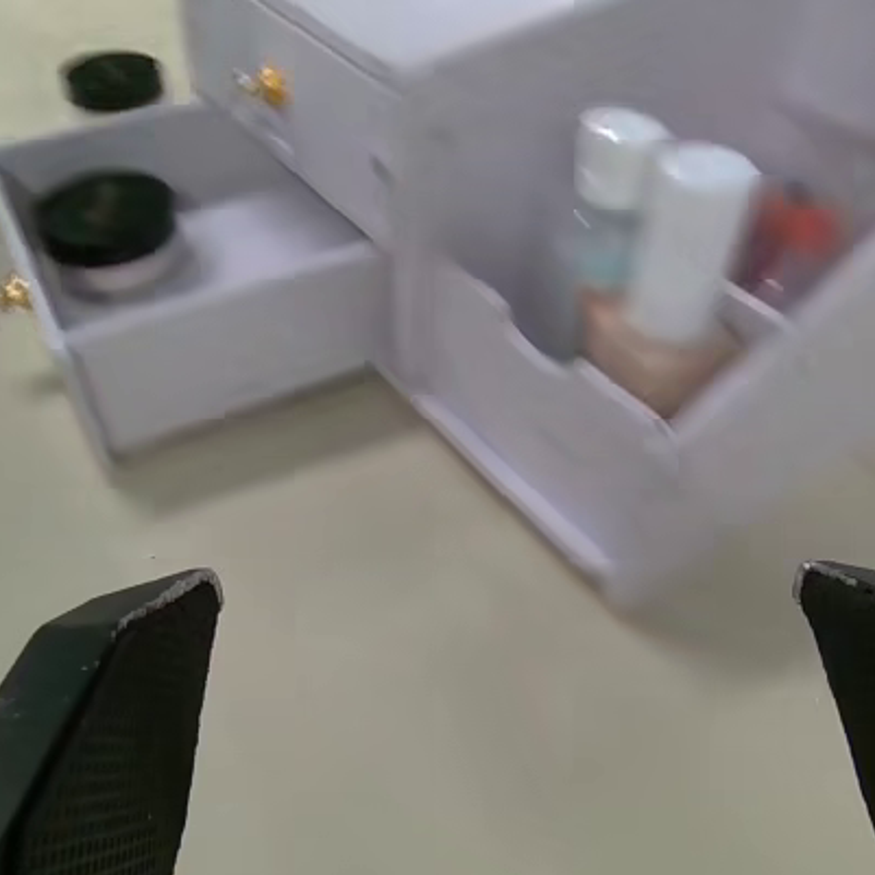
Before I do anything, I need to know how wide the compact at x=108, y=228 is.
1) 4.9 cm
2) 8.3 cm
1
